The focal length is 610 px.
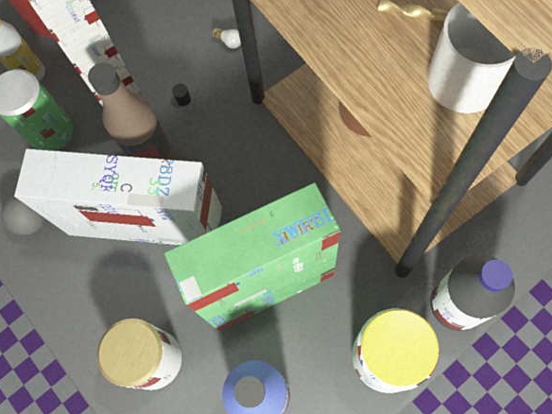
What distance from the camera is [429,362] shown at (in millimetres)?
636

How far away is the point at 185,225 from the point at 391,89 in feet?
0.947

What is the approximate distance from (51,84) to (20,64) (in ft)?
0.189

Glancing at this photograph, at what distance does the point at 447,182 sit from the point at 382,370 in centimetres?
24.6

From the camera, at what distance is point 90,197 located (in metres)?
0.677

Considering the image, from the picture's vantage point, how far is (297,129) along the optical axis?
860mm

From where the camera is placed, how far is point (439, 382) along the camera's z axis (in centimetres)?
151.6

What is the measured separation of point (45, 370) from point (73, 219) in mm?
987

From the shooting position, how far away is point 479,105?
57.0 cm

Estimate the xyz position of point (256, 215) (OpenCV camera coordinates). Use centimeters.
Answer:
(-1.9, 0.9, 60.1)

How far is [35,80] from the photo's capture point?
0.777 meters

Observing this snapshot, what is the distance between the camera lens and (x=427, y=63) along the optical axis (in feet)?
1.973

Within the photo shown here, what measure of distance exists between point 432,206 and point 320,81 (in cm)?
39.1

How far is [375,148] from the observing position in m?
0.843

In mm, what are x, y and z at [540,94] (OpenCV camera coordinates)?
(252, -108, 584)

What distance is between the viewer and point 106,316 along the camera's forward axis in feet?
2.620

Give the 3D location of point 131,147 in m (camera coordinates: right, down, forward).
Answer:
(-0.177, -0.073, 0.752)
